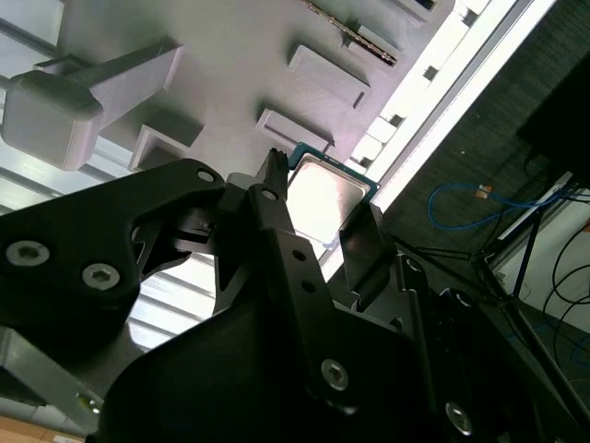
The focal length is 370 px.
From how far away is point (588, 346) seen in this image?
1.51 m

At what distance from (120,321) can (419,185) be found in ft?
4.18

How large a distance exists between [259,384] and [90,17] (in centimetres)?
27.1

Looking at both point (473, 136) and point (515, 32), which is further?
point (473, 136)

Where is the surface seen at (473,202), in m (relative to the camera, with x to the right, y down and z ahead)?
(0.631, -0.056, 1.278)

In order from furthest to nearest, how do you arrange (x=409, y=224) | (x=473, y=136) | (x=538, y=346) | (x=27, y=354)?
(x=409, y=224), (x=473, y=136), (x=538, y=346), (x=27, y=354)

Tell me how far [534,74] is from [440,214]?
1.675ft

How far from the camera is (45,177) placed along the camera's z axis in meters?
0.31

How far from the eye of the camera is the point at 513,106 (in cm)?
109.4

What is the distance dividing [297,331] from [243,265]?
0.04 meters

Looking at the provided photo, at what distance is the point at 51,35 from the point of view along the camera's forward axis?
0.823ft

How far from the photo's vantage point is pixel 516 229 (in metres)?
1.07

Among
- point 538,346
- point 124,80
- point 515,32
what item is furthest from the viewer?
point 538,346

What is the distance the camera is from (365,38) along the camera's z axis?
0.22 metres

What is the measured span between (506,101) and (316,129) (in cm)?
106.2

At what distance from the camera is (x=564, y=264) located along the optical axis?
1.25 m

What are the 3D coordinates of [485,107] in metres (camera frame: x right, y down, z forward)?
(0.581, -0.336, 1.100)

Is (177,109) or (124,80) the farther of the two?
(177,109)

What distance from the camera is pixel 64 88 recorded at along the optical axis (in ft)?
0.44

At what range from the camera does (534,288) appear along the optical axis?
4.309 ft

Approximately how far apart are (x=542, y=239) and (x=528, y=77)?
0.52 m

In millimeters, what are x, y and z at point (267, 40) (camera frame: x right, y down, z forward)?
(-17, -119, 243)
